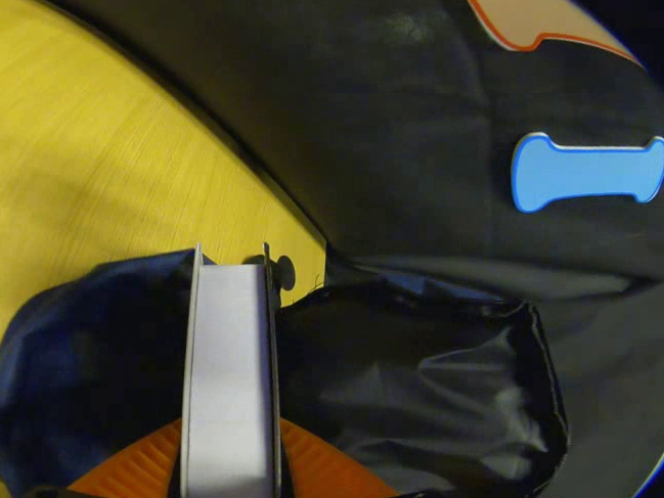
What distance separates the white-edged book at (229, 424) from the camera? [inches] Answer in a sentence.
From where the picture was taken, the white-edged book at (229, 424) is about 3.8 in away.
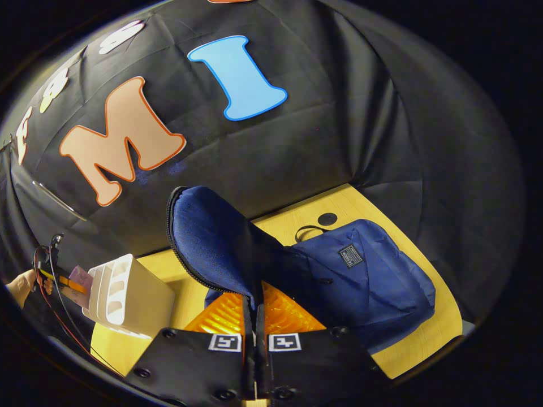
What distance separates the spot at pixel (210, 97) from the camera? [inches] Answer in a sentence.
From where the picture was taken, the spot at pixel (210, 97) is about 12.8 in away.
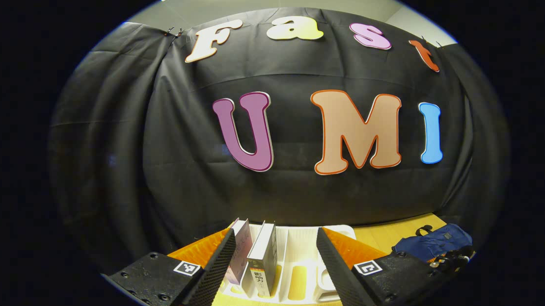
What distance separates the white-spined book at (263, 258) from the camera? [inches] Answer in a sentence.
From where the picture was taken, the white-spined book at (263, 258) is about 8.7 in away.
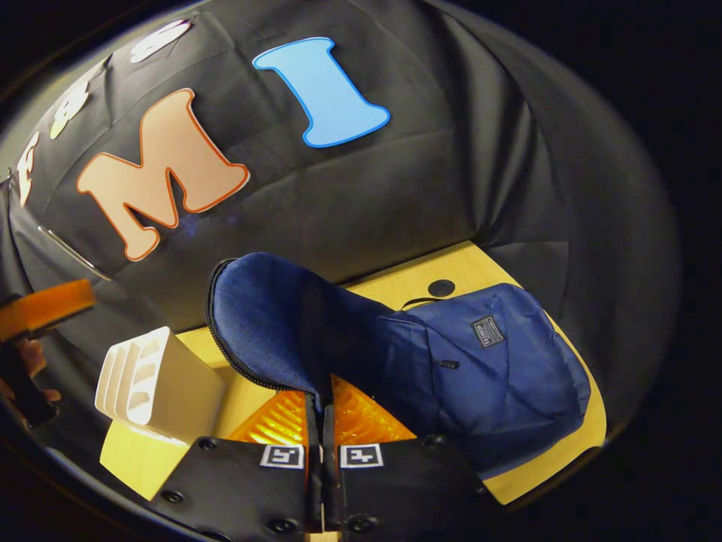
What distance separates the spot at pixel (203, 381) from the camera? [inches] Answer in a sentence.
From where the picture was taken, the spot at pixel (203, 381) is about 14.2 in away.
